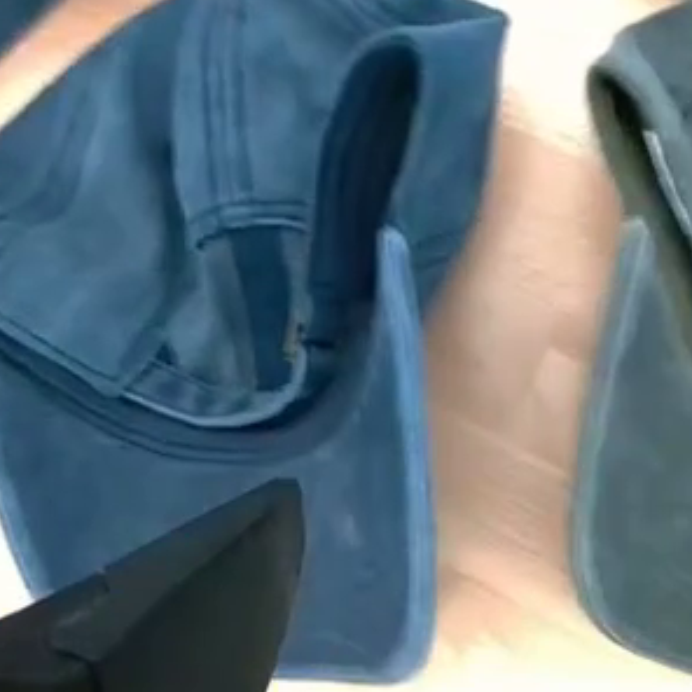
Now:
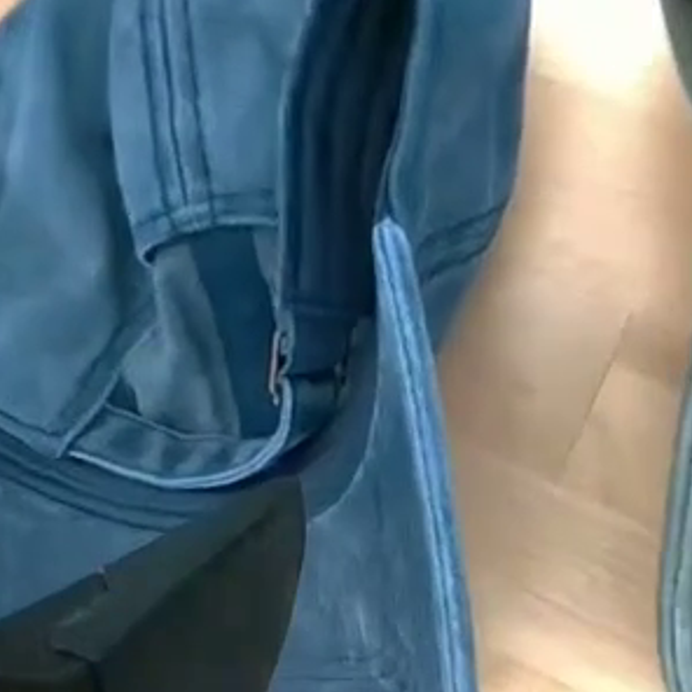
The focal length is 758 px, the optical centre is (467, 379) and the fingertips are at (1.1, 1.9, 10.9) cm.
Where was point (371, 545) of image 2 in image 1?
[360, 473]
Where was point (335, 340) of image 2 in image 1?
[340, 317]
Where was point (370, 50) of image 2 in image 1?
[383, 106]
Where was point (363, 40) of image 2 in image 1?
[379, 101]
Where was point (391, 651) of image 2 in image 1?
[372, 549]
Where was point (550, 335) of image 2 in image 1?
[501, 322]
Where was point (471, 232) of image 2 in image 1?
[447, 241]
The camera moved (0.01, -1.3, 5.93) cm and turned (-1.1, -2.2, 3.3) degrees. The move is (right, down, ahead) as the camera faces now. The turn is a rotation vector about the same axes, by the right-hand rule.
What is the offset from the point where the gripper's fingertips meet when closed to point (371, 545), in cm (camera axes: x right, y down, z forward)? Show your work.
Same point in image 1: (360, 473)
Lens distortion: small
Corrected for the turn = (360, 473) rotated by (1.1, 2.2, -3.3) degrees = (395, 463)
Parallax in y = 463 - 545 = -82 px
Pixels from centre = 463 - 379 = 84 px
Depth = (focal length × move down - pixels from centre × move ahead) / parallax = (758 × (-1.3) - 84 × 5.93) / (-82) = (-985.4 - 498.12) / (-82) = -1483.52 / (-82) = 18.1 cm
Right of the camera = (x - centre x) × depth / focal length = (371 - 467) × 18.1 / 758 = -2.3 cm
Down from the camera = (y - centre y) × depth / focal length = (545 - 379) × 18.1 / 758 = 4.0 cm
From the fingertips = (right, down, depth) - fingertips = (-2.3, 4.0, 18.1) - (1.1, 1.9, 10.9) = (-3.4, 2.1, 7.2) cm
Between the fingers? no
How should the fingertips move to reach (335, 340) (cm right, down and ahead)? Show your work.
Same point in image 1: (340, 317)
Lens distortion: small
Corrected for the turn = (340, 317) rotated by (1.1, 2.2, -3.3) degrees = (366, 309)
Parallax in x = 366 - 335 = 31 px
Pixels from centre = 366 - 467 = -101 px
Depth = (focal length × move right - pixels from centre × move ahead) / parallax = (758 × 0.01 - (-101) × 5.93) / 31 = (7.58 - (-598.93)) / 31 = 606.51 / 31 = 19.6 cm
Right of the camera = (x - centre x) × depth / focal length = (335 - 467) × 19.6 / 758 = -3.4 cm
Down from the camera = (y - centre y) × depth / focal length = (340 - 379) × 19.6 / 758 = -1.0 cm
From the fingertips = (right, down, depth) - fingertips = (-3.4, -1.0, 19.6) - (1.1, 1.9, 10.9) = (-4.5, -2.9, 8.7) cm
Between the fingers? no
